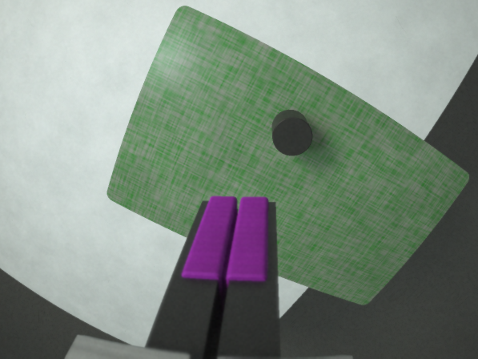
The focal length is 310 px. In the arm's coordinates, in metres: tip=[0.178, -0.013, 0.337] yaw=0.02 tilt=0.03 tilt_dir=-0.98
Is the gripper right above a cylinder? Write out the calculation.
Cylinder: at (291, 133)
Spot straight below the gripper: (258, 92)
Error right in the image ≈ 0.039 m
Error up in the image ≈ -0.040 m
Image right, in the arm's axes = (cos(yaw), sin(yaw)) = (cos(0.02), sin(0.02)) = (1.000, 0.020)
Image up, in the arm's axes = (-sin(yaw), cos(yaw)) = (-0.020, 1.000)
Move = error right * image right + error up * image up = 0.039 * (1.000, 0.020) + (-0.040) * (-0.020, 1.000) = (0.040, -0.039) m
Target = tip + move = (0.178, -0.013) + (0.040, -0.039) = (0.218, -0.052) m
Distance to move = sqrt(0.040^2 + (-0.039)^2) = 0.056 m
Lined up (within 0.02 m)? 0.056 >= 0.02, so no
